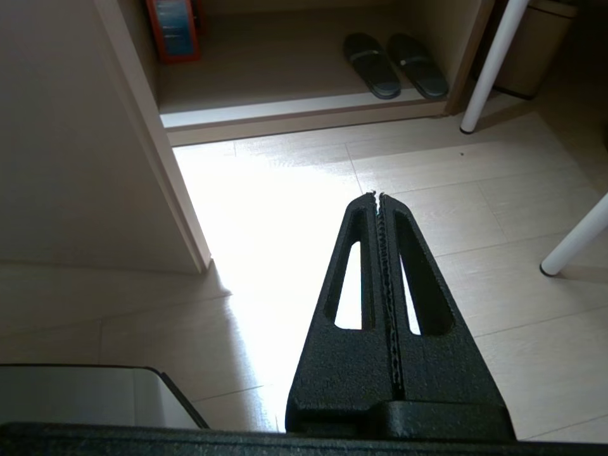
* **the bin located at (x=57, y=396) distance from lens (centimetres):** 49.0
* **range to pixel (x=460, y=225) (centimetres):** 95.4
* **distance camera to pixel (x=346, y=39) (centimetres):** 119.5
* **pixel (x=94, y=118) range from camera (centimetres):** 54.5
* **depth order pixel (x=245, y=408) vs pixel (x=291, y=106) - farther:** pixel (x=291, y=106)
* **Euclidean distance the bin located at (x=57, y=396) to pixel (x=581, y=352) (centimetres):** 89.4
* **depth reading for pixel (x=215, y=343) (centimetres):** 81.0
* **pixel (x=245, y=408)–pixel (x=94, y=118) distance (centimetres):** 53.2
